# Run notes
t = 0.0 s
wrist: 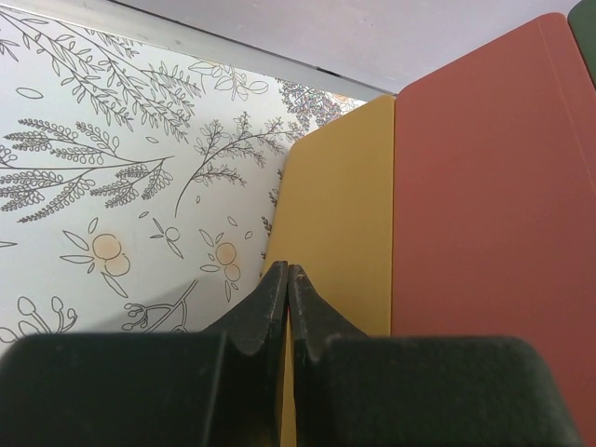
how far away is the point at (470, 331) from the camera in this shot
About 11 cm.
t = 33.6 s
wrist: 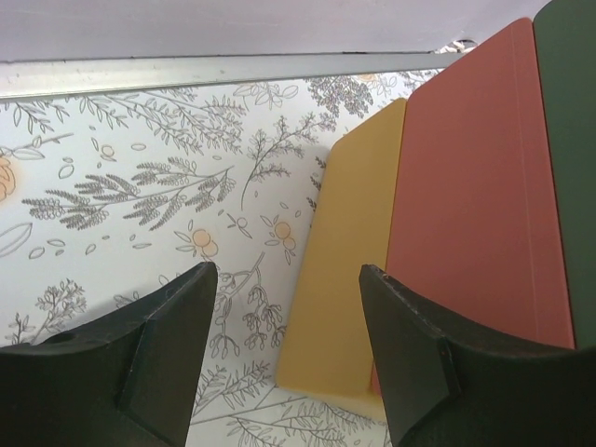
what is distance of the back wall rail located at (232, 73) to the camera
About 28 cm.
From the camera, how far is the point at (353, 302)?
About 18 cm.
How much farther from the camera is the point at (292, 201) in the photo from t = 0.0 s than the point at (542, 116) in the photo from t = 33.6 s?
8 cm.
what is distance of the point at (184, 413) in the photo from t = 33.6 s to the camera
About 11 cm.
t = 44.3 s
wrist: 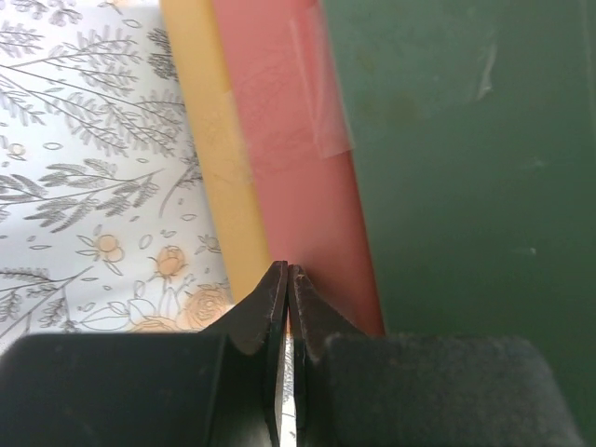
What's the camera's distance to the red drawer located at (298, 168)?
About 14 cm.
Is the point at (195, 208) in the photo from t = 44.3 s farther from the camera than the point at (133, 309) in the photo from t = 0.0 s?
Yes.
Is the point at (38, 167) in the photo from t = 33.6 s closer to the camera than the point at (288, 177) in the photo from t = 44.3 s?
No.
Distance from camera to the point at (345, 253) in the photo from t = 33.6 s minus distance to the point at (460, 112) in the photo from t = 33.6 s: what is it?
About 4 cm.
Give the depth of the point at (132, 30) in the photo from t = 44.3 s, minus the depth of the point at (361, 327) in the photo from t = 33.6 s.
5 cm.
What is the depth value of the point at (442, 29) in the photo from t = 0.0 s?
About 35 cm.
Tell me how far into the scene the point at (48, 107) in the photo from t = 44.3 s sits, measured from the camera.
About 20 cm.
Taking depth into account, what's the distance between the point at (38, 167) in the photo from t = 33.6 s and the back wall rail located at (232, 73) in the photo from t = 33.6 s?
About 16 cm.
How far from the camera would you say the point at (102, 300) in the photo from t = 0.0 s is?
About 13 cm.
